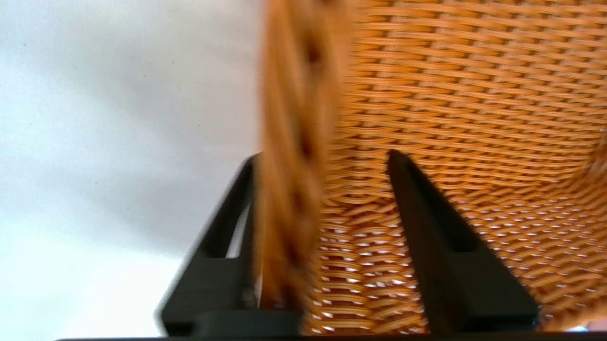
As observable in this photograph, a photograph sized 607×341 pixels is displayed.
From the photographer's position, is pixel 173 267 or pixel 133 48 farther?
pixel 173 267

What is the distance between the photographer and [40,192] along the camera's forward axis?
0.121 metres

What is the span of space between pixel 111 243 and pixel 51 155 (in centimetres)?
4.8

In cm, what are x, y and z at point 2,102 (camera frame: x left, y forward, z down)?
(10.4, 10.3, -2.5)

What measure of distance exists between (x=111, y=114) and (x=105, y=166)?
0.023 metres

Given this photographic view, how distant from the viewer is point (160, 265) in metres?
0.157

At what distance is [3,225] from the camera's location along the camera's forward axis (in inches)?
4.80

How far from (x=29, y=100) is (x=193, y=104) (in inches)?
2.11

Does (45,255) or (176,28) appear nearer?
(176,28)

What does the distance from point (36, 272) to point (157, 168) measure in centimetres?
7.4

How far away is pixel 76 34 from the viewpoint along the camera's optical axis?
0.101m

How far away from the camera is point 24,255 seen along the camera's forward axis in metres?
0.131

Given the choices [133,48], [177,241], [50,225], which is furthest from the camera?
[177,241]

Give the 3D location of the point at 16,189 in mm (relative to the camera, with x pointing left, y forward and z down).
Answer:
(113, 118, 6)

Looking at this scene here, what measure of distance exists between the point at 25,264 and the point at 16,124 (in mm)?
65

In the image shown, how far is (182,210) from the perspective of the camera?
0.480ft

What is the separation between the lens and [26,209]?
0.401ft

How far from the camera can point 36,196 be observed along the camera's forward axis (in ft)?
0.397

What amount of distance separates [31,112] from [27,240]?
2.28 inches

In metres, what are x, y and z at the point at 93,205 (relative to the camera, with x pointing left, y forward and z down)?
(0.092, 0.130, 0.013)

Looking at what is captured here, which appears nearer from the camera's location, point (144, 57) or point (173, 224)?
point (144, 57)

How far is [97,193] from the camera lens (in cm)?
12.9

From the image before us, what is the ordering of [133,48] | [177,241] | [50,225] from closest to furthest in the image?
[133,48], [50,225], [177,241]
